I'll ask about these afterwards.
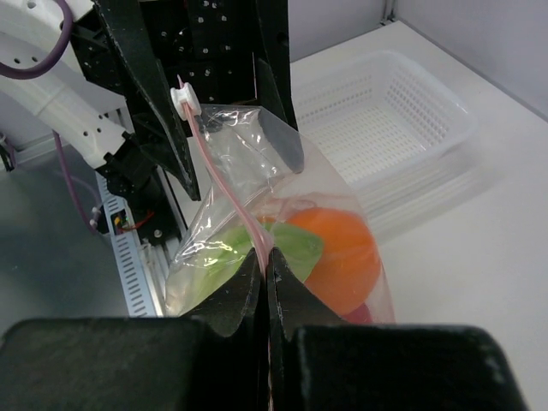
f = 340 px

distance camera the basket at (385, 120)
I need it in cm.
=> The camera is 67.7 cm from the basket at (385, 120).
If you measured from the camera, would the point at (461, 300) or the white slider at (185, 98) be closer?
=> The white slider at (185, 98) is nearer the lens.
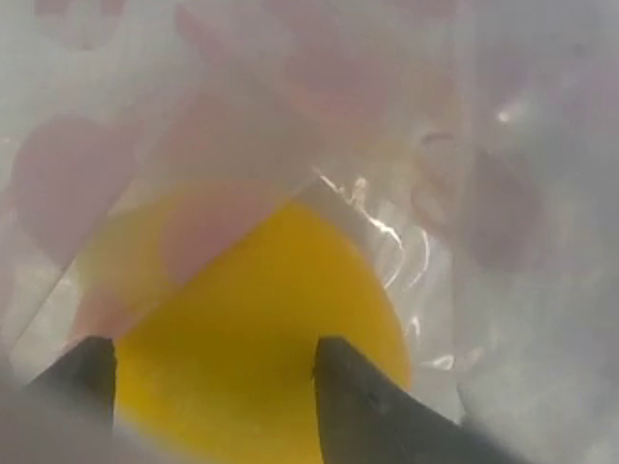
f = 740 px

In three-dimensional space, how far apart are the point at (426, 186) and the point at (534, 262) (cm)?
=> ~3.8 cm
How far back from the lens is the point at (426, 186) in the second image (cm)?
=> Its depth is about 20.1 cm.
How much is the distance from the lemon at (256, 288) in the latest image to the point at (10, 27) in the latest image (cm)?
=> roughly 9.1 cm
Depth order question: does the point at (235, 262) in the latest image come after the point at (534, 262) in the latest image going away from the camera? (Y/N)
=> N
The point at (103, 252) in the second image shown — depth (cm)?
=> It's 18.4 cm away.
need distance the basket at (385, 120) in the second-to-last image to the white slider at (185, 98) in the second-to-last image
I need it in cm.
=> It comes to 59.3 cm.
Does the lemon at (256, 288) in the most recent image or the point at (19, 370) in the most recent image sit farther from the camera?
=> It's the point at (19, 370) in the most recent image.
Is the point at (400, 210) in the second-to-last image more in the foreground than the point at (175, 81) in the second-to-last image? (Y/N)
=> N
